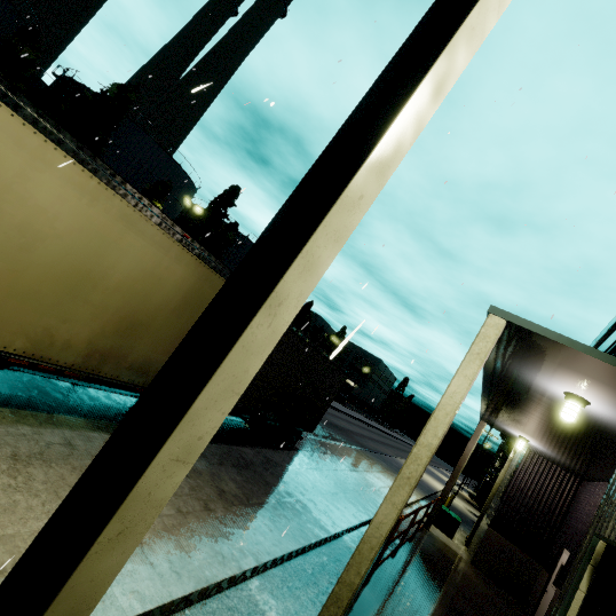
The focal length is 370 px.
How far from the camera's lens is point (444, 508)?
17.7 meters

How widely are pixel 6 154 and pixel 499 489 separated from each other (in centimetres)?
2139

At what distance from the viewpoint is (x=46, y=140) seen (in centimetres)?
427

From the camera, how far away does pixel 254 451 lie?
11.1 meters

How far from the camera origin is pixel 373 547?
4.71m

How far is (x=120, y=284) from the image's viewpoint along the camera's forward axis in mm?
5784

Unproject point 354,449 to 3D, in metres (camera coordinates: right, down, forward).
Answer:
(3.16, 9.35, 24.68)

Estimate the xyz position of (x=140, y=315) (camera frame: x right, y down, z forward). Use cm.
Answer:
(-278, 11, 631)

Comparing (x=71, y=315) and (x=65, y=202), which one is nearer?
(x=65, y=202)

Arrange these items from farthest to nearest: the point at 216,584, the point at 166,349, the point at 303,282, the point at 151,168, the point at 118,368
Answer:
the point at 151,168, the point at 166,349, the point at 118,368, the point at 216,584, the point at 303,282

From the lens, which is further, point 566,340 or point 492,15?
point 566,340

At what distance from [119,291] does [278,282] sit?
5.52 m

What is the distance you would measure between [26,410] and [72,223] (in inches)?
125

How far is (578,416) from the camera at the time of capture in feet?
22.7

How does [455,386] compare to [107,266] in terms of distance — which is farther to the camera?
[107,266]

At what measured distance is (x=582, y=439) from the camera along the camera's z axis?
27.1 ft

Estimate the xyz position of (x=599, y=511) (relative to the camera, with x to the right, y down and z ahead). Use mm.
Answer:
(3145, 2181, 3869)

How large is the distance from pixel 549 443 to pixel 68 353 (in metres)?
12.8

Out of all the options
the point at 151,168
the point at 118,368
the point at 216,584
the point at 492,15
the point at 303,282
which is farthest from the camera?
the point at 151,168

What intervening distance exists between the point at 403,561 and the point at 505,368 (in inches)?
242

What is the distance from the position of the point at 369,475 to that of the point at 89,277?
17585 mm

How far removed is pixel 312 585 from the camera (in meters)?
6.82

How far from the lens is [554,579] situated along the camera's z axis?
461 inches
